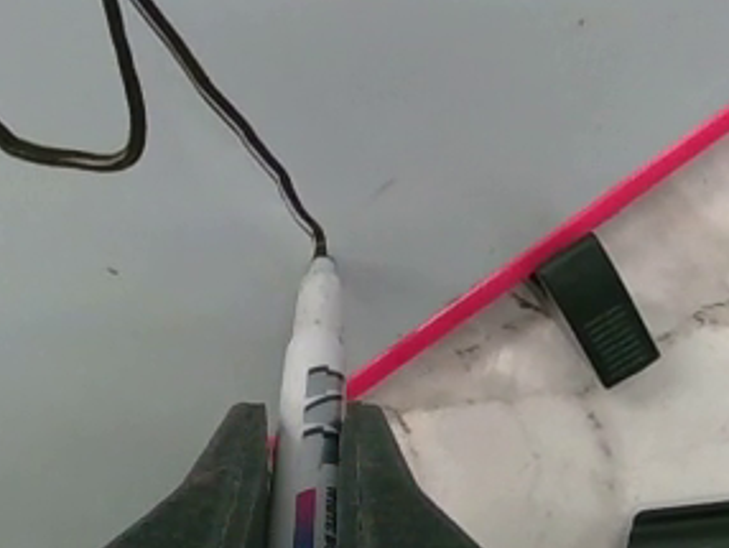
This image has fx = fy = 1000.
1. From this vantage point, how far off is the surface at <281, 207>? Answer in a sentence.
The surface at <281, 207> has a depth from the camera of 17.6 cm.
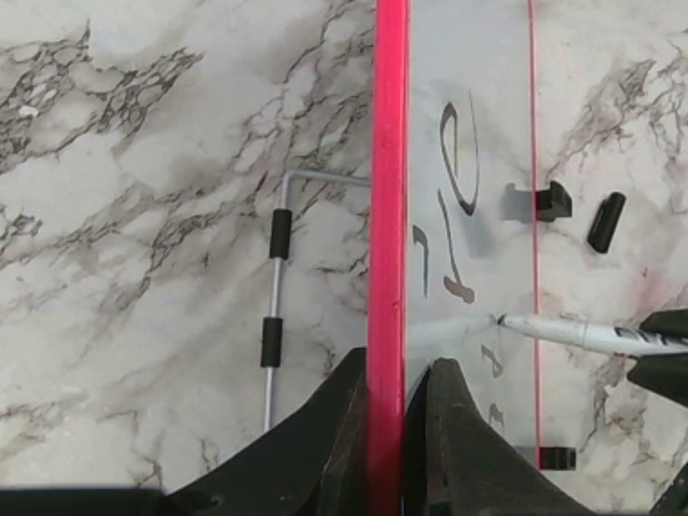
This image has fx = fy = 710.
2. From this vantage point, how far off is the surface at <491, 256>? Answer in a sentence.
The surface at <491, 256> has a depth from the camera of 22.8 cm.
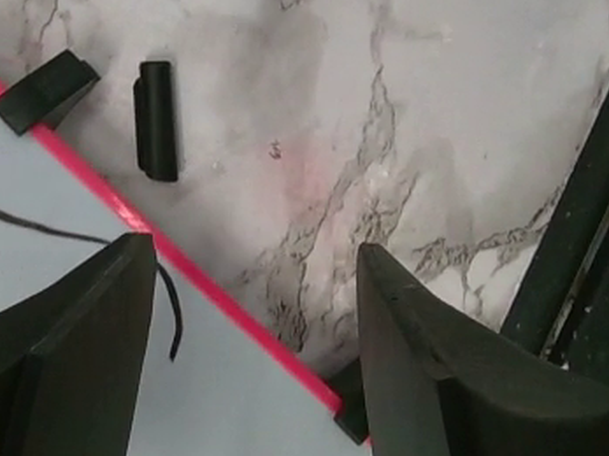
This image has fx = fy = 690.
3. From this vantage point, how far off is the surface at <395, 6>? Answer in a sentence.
The surface at <395, 6> has a depth from the camera of 23.6 cm.
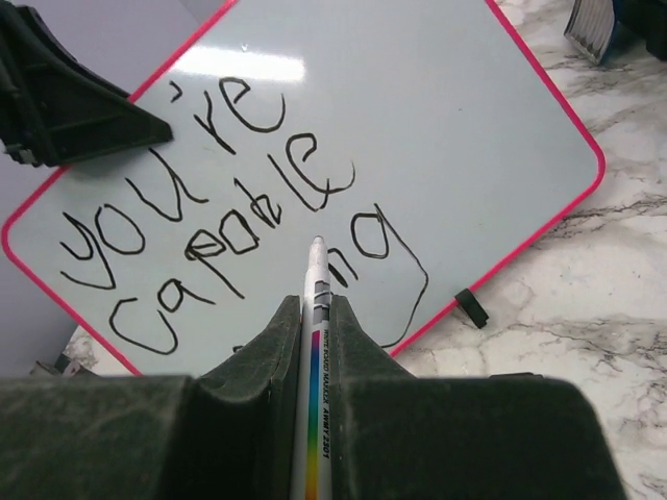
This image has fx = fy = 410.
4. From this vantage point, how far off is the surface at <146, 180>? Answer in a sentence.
The surface at <146, 180> has a depth from the camera of 32.2 cm.
